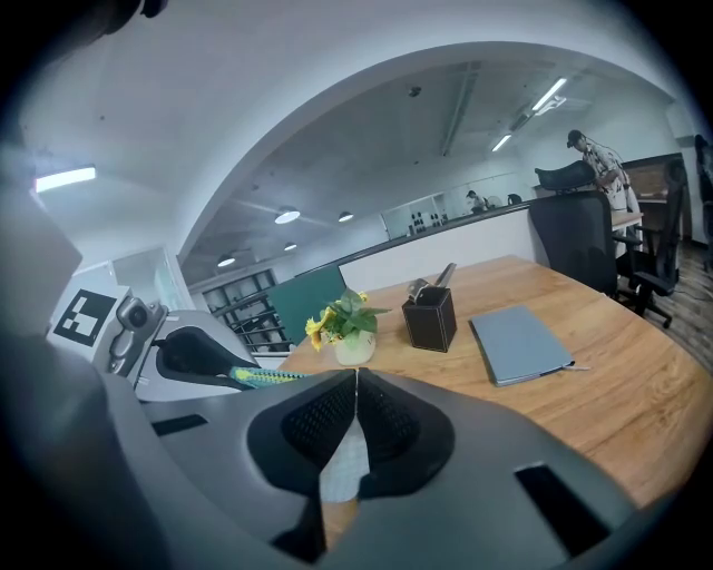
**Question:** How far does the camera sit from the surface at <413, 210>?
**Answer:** About 15.7 ft

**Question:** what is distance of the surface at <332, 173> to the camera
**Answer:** About 11.1 ft

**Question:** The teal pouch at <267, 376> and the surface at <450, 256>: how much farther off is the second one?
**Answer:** About 2.3 ft

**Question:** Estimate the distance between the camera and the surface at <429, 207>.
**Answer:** About 15.3 ft

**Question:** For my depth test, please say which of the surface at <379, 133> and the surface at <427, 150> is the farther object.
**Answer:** The surface at <427, 150>

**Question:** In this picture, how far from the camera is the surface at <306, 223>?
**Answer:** About 15.5 ft

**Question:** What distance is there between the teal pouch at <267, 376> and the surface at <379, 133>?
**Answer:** About 12.9 ft

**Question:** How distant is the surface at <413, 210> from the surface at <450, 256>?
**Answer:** About 15.4 ft

